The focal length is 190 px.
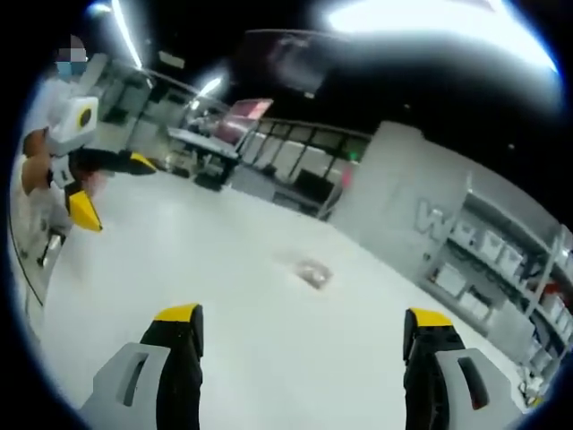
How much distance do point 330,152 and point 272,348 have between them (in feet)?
13.449

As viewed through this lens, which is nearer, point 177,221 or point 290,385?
point 290,385

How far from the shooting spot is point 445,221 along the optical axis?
6.824ft

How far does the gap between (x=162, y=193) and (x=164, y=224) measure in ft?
0.472

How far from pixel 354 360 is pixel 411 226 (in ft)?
8.799

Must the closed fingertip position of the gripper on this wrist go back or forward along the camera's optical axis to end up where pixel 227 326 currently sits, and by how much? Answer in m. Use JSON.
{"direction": "forward", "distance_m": 0.036}

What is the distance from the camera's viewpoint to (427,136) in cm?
230.4

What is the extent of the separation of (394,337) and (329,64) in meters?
0.814

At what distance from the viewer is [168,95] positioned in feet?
9.785

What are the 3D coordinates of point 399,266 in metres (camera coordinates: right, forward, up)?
(1.428, 2.370, -0.616)

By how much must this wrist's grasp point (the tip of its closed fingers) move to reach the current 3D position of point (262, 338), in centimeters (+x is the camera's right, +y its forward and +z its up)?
(-4.9, 4.5, -6.7)

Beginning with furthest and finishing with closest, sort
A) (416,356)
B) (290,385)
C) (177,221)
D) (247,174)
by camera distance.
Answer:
(247,174)
(177,221)
(290,385)
(416,356)

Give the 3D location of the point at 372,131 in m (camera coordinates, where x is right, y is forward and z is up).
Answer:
(1.409, 3.114, 1.739)

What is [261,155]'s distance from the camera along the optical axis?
16.056 ft

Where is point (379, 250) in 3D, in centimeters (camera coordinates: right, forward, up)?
(117.6, 258.6, -40.1)

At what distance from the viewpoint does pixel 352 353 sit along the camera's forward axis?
0.205 meters

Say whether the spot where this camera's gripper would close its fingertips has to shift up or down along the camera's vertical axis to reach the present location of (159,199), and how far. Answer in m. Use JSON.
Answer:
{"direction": "up", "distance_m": 0.104}

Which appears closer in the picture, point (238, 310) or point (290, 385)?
point (290, 385)

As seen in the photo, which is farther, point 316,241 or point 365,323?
point 316,241

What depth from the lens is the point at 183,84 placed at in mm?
3085

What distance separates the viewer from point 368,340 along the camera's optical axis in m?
0.246

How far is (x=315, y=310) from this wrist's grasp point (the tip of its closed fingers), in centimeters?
16.6

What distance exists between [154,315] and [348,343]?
242mm

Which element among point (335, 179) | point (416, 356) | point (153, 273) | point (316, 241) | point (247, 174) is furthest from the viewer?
point (335, 179)

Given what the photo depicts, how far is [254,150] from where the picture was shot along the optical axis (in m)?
5.040

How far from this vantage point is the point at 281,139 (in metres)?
4.621

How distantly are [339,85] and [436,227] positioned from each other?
2.821m
